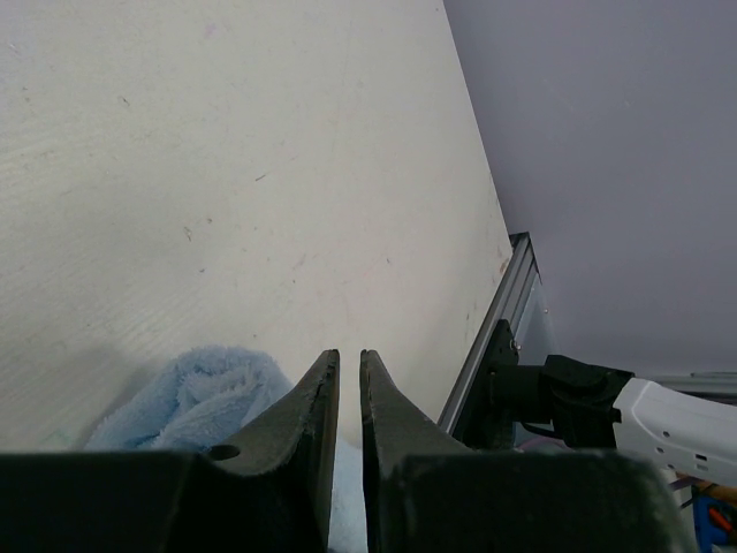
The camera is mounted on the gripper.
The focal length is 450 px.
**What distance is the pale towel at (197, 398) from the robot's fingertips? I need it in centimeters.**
~7.8 centimeters

